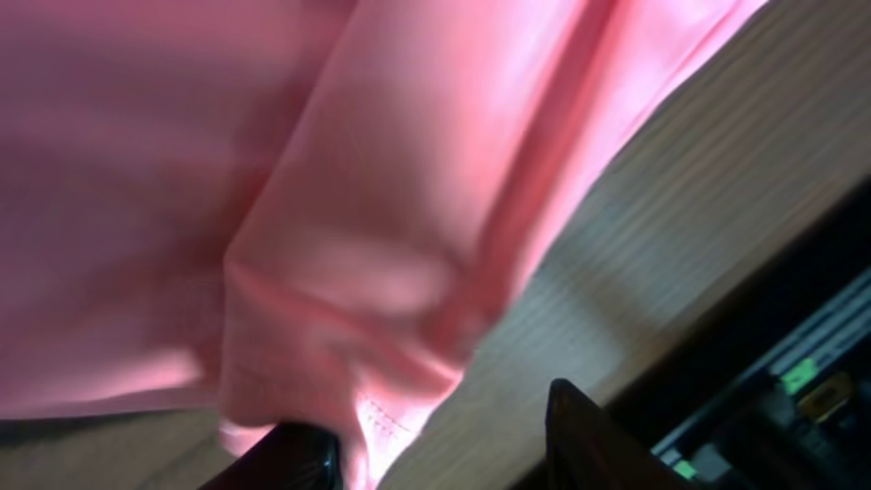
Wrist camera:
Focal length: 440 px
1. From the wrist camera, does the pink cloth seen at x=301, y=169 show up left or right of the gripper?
It's left for the pink cloth.
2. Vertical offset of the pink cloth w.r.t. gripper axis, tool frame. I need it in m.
Go 0.053 m up.
